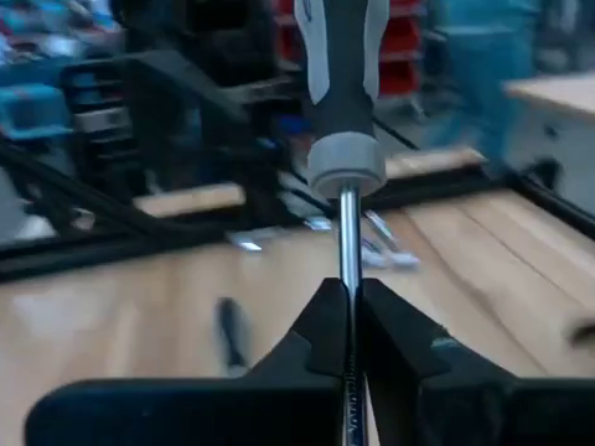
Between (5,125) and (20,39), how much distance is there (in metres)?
0.51

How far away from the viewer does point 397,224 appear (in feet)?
1.73

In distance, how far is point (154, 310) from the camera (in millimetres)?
424

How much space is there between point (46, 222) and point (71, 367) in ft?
1.05

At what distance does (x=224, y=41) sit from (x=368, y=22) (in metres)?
0.14

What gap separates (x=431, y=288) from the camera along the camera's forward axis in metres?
0.41

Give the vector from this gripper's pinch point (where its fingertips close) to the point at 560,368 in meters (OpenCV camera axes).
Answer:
(0.197, 0.098, 0.202)

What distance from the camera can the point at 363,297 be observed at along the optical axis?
92 mm

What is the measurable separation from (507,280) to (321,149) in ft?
1.24

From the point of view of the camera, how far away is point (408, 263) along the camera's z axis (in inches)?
17.29

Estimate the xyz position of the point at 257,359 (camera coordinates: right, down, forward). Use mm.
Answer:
(-35, 120, 352)

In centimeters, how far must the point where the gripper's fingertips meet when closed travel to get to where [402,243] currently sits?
39.6

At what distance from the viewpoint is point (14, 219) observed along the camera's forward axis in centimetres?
236.7

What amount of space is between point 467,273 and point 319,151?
14.62 inches

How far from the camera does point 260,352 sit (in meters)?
0.36

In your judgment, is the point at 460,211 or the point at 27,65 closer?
the point at 460,211

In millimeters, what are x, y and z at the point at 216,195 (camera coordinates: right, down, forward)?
(-130, -45, 654)

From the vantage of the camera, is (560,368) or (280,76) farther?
(560,368)

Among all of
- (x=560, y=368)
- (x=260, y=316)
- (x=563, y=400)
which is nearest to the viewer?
(x=563, y=400)

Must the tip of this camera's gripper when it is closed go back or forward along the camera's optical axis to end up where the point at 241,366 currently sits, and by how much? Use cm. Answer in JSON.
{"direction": "forward", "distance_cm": 22.6}

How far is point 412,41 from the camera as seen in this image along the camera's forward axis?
3.45m

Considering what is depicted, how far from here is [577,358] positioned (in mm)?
317

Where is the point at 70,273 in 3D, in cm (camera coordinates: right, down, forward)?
(-27.8, 6.2, 49.9)

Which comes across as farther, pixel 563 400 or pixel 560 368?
pixel 560 368

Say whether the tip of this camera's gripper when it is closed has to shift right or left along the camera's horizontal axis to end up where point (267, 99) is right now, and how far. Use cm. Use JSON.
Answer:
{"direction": "left", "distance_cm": 3.3}

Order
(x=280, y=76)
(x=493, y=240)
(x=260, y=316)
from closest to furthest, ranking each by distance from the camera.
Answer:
(x=280, y=76) → (x=260, y=316) → (x=493, y=240)

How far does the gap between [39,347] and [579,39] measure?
13.550 feet
